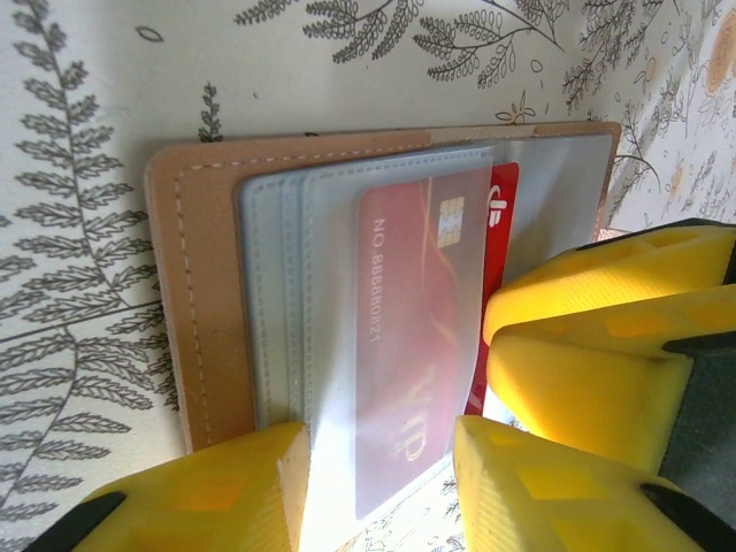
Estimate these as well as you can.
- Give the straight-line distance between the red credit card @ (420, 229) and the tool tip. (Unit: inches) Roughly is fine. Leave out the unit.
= 2
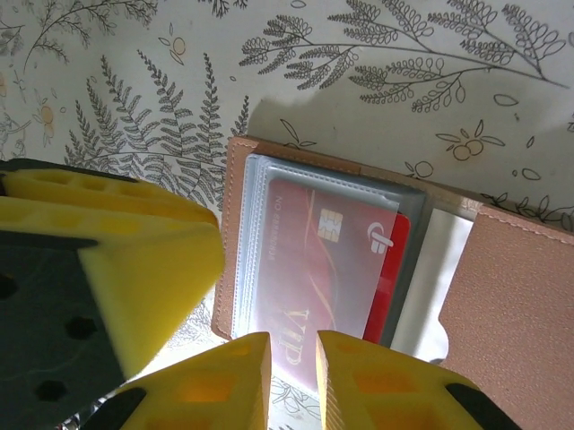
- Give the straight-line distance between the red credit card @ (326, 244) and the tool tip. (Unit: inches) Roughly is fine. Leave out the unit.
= 2
